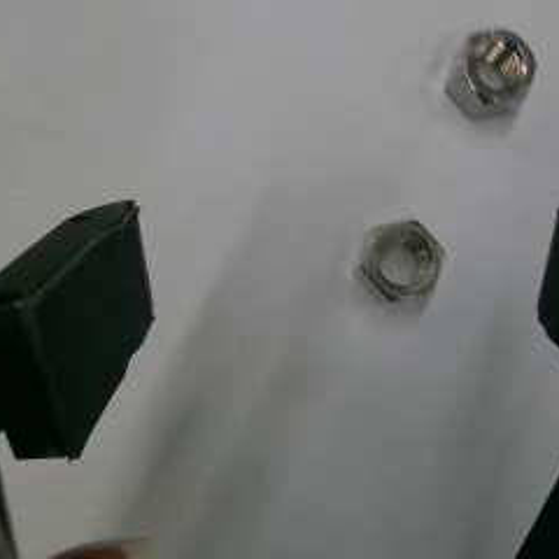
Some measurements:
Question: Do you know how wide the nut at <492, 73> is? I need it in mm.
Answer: Just about 21 millimeters.

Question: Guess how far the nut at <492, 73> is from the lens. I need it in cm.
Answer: 14.8 centimeters.

